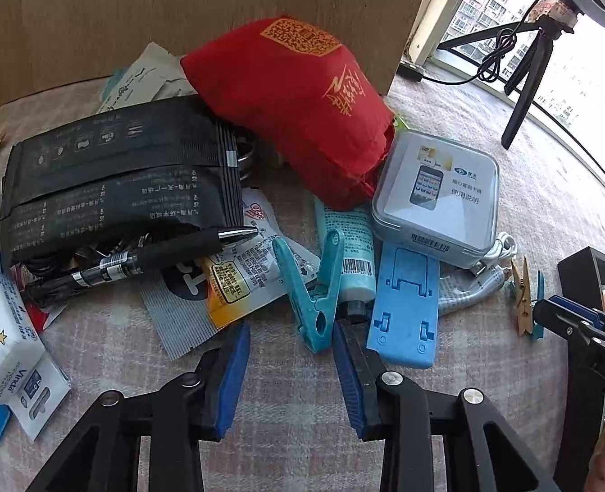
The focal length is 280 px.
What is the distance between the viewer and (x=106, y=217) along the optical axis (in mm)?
96

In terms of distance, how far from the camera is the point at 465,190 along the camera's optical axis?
129 mm

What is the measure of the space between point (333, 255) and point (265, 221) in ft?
0.120

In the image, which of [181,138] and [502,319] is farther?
[502,319]

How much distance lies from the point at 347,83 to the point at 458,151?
7.7cm

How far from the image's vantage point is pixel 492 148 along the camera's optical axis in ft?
0.782

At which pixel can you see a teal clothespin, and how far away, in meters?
(314,294), 0.117 meters

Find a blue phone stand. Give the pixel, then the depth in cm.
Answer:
[403, 309], 12.7 cm

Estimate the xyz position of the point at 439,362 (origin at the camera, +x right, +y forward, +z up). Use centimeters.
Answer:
(8.0, 13.6, -6.6)

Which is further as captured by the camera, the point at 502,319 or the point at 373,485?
the point at 502,319

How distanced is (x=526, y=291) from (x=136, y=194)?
232 millimetres

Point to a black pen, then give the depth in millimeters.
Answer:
[147,259], 105 millimeters

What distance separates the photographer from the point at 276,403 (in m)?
0.113

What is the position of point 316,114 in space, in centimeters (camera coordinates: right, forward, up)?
(0.7, 11.3, 5.8)

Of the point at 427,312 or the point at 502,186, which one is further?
the point at 502,186

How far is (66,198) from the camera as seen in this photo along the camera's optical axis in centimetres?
9.2

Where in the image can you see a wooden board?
(206,6)

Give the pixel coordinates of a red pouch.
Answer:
[296,110]

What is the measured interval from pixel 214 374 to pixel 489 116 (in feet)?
1.305

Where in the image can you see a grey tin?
[435,195]

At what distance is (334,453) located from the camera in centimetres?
10.7

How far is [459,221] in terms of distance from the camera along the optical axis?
122 mm

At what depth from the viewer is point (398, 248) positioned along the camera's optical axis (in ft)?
0.476
